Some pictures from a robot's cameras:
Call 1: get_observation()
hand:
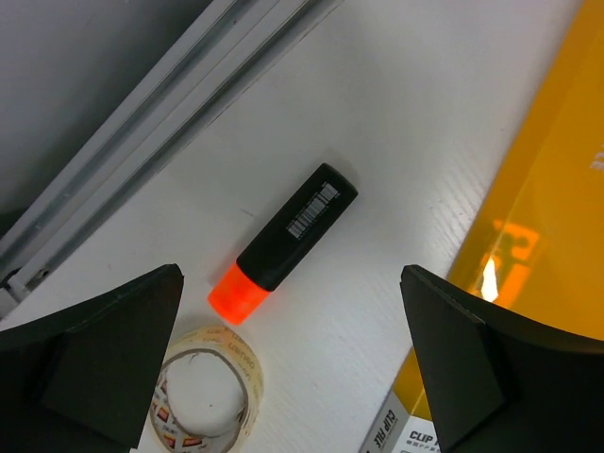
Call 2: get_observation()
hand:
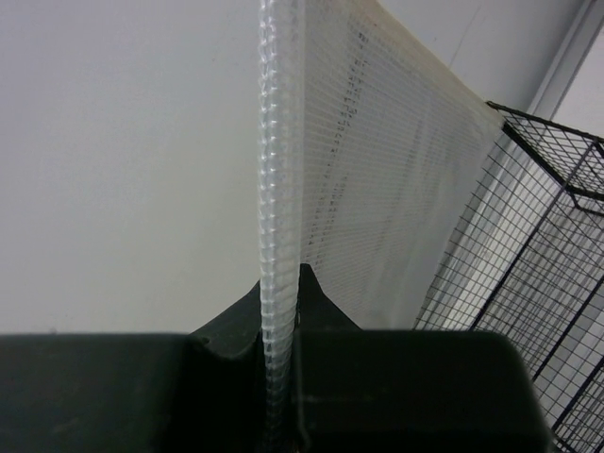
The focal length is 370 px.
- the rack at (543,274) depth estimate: 433 mm
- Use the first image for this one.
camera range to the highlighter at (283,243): 193 mm
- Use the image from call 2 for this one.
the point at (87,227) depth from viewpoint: 376 mm
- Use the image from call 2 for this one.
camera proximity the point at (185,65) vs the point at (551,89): The point at (185,65)
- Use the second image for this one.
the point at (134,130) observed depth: 370 mm
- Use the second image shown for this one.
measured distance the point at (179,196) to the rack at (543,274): 436 mm
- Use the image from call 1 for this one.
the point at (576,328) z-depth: 186 mm
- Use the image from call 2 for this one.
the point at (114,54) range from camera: 348 mm
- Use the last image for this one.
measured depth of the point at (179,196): 404 mm
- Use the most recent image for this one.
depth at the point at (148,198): 392 mm
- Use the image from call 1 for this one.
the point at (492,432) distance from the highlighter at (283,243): 131 mm
